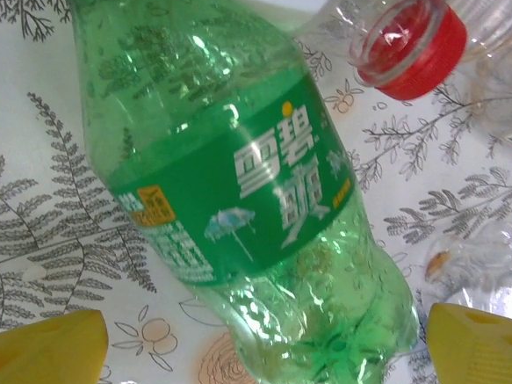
After a forward step of 0.7 in, would the gripper's fingertips sit beyond the red cap at (x=408, y=43)?
1) Yes
2) No
-> 2)
left or right: the red cap at (x=408, y=43) position relative to gripper in the image?
1) left
2) right
-> 2)
With respect to the green bottle at (x=238, y=206), does the red cap at (x=408, y=43) appear down or up in the frame?
1) down
2) up
-> 2)
Getting the red cap at (x=408, y=43) to the green bottle at (x=238, y=206) means moving it which way on screen, right or left?
1) left
2) right
-> 1)
